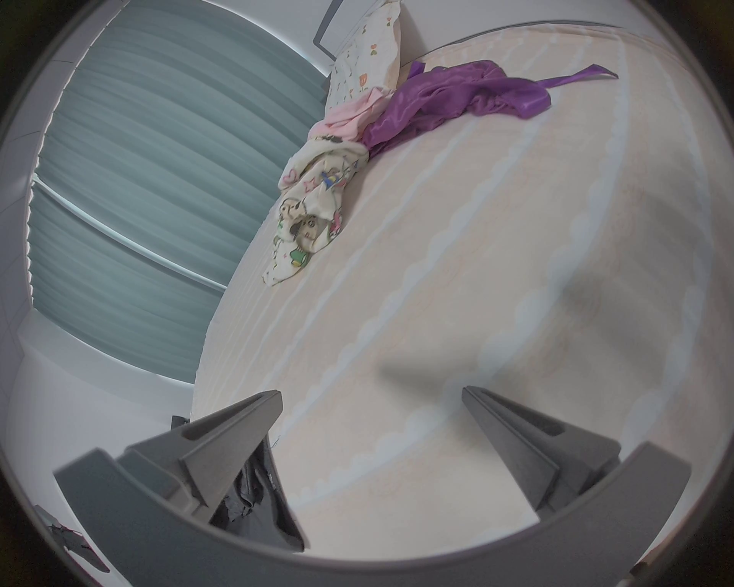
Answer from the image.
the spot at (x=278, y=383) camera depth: 8.8 in
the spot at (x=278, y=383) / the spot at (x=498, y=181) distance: 12.1 in
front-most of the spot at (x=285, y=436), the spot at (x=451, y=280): The spot at (x=451, y=280)
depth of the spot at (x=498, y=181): 4.8 in
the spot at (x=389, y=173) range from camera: 9.4 in
